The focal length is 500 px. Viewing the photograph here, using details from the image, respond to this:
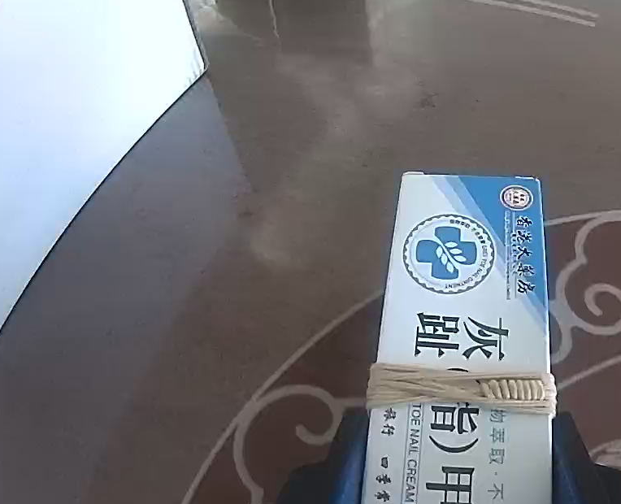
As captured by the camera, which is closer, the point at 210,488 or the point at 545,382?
the point at 545,382

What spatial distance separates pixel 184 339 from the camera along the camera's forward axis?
17.0 centimetres

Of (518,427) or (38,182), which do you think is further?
(38,182)

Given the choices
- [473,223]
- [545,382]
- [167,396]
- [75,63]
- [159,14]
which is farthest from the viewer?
[159,14]

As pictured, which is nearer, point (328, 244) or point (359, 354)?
point (359, 354)

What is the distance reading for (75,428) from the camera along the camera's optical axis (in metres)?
0.16

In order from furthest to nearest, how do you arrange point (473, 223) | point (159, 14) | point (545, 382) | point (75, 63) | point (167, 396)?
point (159, 14) > point (75, 63) > point (167, 396) > point (473, 223) > point (545, 382)

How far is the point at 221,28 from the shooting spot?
0.31m

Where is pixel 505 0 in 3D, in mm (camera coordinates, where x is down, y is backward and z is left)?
(-159, -265, -109)

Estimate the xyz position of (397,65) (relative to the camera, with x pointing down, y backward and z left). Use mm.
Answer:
(-94, -237, -39)

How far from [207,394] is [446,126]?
0.14m

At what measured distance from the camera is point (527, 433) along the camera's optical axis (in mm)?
98

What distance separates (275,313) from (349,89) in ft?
0.39

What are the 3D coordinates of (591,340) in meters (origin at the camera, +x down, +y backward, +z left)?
(0.027, -0.133, -0.084)

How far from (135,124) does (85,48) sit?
0.200 feet

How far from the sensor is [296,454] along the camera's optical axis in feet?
0.45

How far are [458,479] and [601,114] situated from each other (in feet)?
0.57

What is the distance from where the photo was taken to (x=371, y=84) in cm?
23.1

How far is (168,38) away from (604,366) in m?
0.23

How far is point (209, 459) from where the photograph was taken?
142 millimetres

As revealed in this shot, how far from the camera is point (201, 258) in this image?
0.19 meters

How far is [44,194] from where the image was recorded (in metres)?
0.20

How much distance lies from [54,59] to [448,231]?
6.38 inches
